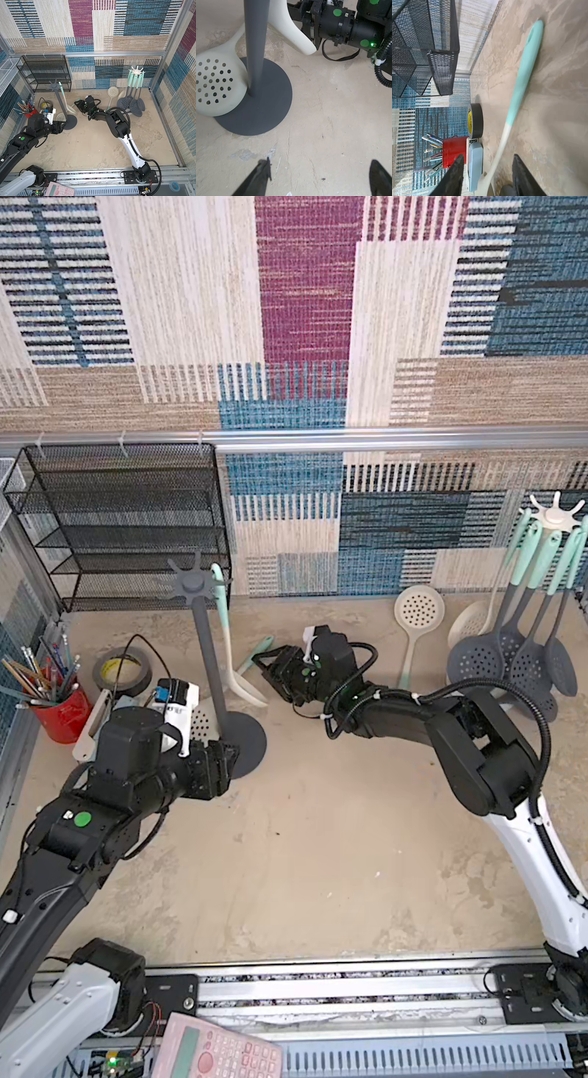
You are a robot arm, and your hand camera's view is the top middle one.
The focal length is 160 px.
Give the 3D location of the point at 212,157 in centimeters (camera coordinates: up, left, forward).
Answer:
(-7.9, 11.6, 27.4)

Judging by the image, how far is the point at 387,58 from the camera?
21.2 centimetres

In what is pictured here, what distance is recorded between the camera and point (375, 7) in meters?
0.193

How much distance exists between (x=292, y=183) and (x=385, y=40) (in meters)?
0.253

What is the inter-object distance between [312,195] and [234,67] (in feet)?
0.752

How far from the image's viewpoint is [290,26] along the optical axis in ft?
0.466

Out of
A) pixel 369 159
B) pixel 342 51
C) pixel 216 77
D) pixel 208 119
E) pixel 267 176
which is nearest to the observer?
pixel 267 176

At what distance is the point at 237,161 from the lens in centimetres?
27.7

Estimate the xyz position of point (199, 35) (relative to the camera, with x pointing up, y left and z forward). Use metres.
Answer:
(0.112, 0.172, 0.321)

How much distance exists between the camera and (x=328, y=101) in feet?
1.096

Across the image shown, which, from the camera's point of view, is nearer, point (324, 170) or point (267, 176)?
point (267, 176)

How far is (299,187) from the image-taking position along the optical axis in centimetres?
28.2

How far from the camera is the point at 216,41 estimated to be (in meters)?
0.324

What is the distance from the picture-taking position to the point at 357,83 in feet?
1.184

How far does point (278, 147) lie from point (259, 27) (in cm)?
20.8

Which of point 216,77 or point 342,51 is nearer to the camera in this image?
point 216,77

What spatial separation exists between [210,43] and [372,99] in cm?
35.7

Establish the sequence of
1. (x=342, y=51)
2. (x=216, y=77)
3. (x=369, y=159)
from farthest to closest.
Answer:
(x=342, y=51) > (x=369, y=159) > (x=216, y=77)

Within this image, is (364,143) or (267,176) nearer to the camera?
(267,176)

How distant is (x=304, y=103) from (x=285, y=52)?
0.370ft

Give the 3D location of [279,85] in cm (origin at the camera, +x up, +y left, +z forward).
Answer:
(2.4, 2.6, 31.8)

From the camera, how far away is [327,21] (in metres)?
0.245

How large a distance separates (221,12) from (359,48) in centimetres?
28.9
